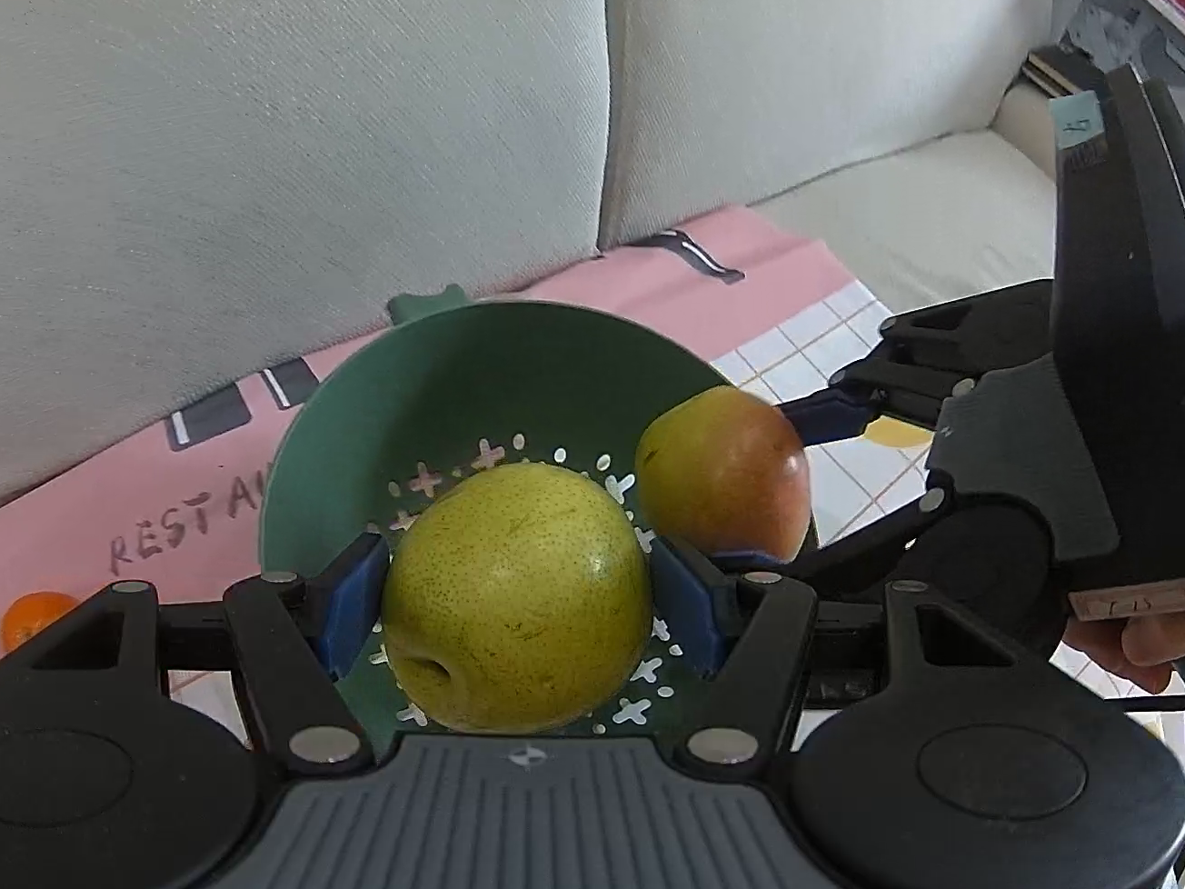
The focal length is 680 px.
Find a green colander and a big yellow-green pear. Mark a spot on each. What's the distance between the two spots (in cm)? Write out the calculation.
Green colander: pixel (464, 388), depth ≈ 30.0 cm
Big yellow-green pear: pixel (514, 602), depth ≈ 11.8 cm
Difference in the image plane ≈ 4.5 cm
Depth difference = 30.0 − 11.8 = 18.2 cm
Total distance = √(difference in the image plane² + depth difference²) = √(4.5² + 18.2²) = 18.7 cm
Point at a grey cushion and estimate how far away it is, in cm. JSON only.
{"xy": [196, 76], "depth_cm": 24.9}
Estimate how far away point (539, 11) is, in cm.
33.1
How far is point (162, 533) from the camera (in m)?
0.27
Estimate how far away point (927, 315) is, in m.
0.19
